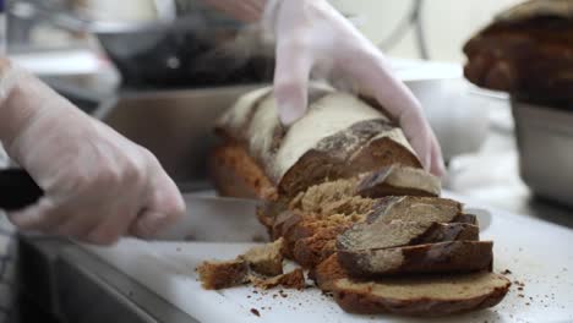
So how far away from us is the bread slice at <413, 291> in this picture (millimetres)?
Approximately 842mm.
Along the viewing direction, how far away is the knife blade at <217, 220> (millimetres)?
Approximately 1005mm.
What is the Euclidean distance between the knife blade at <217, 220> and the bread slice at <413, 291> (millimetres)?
Approximately 212mm.
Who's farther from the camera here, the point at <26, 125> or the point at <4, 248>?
The point at <4, 248>.
